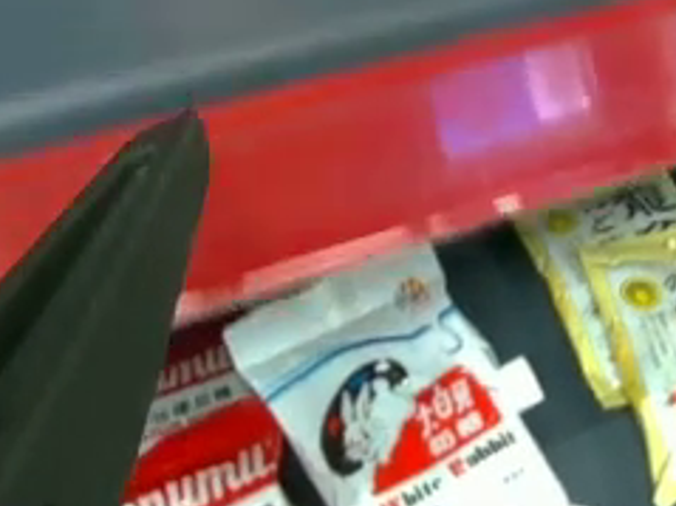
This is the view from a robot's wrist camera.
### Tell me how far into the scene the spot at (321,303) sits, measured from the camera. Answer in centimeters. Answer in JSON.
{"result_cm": 59.2}

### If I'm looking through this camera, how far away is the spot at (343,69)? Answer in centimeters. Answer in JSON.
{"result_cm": 19.2}

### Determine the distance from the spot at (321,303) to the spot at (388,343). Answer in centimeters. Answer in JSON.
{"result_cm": 5.0}

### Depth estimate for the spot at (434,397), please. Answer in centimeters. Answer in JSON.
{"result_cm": 55.0}

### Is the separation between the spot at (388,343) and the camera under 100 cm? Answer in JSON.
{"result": true}

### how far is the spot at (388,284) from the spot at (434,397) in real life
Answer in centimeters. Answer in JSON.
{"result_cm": 8.5}

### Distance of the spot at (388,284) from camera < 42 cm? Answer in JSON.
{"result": false}

